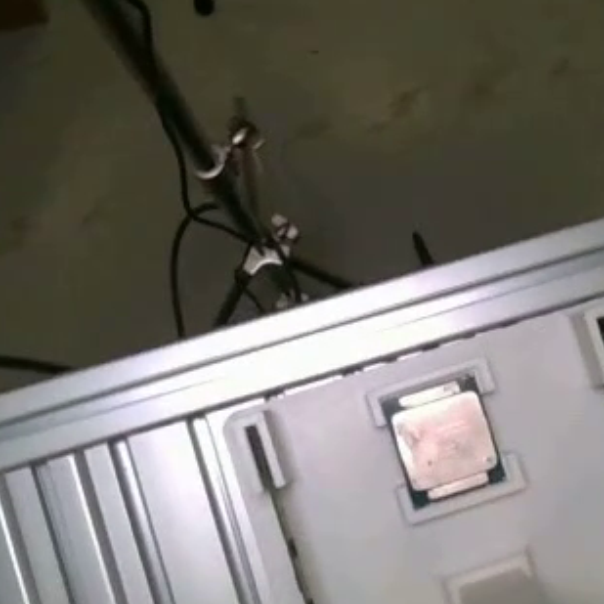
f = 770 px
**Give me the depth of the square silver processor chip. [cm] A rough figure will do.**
roughly 35 centimeters

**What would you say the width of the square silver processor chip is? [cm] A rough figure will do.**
roughly 4 centimeters

